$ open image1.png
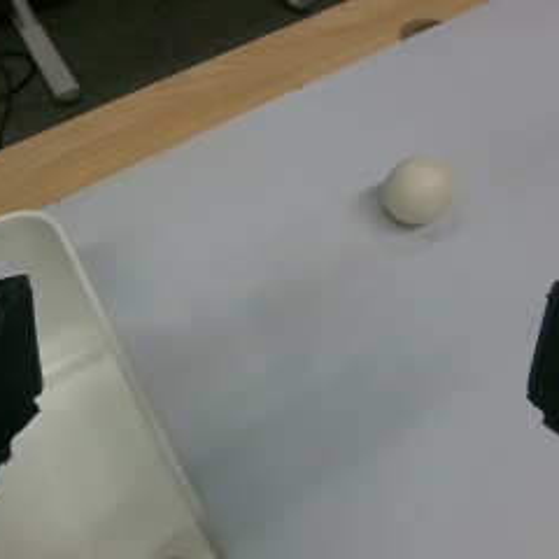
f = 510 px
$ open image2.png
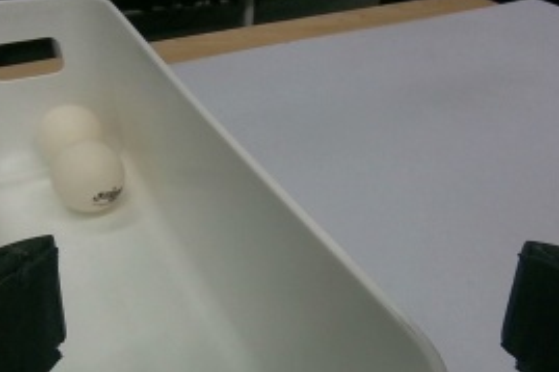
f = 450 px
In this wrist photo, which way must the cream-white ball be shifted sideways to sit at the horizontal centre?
right
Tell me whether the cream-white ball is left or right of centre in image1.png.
right
